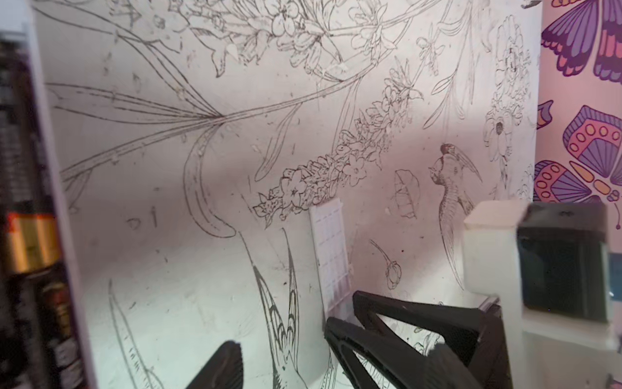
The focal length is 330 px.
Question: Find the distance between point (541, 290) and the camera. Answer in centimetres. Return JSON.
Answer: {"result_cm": 11.2}

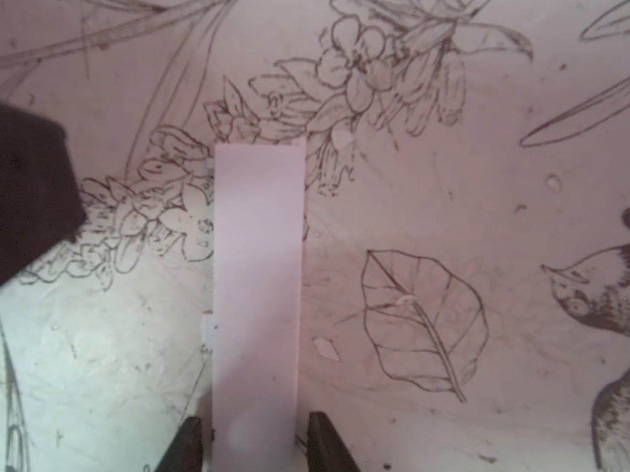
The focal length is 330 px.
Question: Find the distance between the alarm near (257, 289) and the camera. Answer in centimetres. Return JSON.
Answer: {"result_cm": 8.8}

